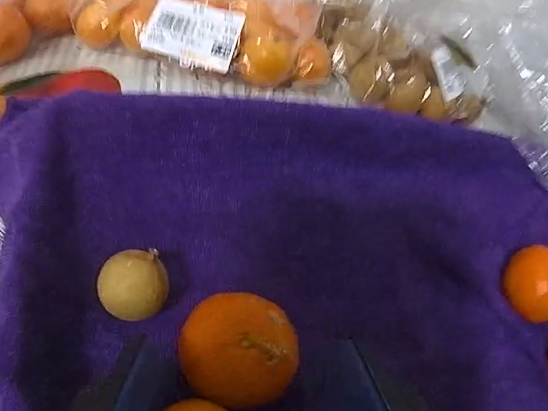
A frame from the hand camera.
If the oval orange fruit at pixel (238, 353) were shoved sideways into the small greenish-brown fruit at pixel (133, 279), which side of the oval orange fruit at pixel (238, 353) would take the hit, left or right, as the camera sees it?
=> left
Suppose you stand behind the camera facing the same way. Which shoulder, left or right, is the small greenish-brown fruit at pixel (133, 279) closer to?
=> left
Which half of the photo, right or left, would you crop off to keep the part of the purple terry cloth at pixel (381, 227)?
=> left
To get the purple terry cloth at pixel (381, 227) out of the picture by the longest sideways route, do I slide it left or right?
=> left
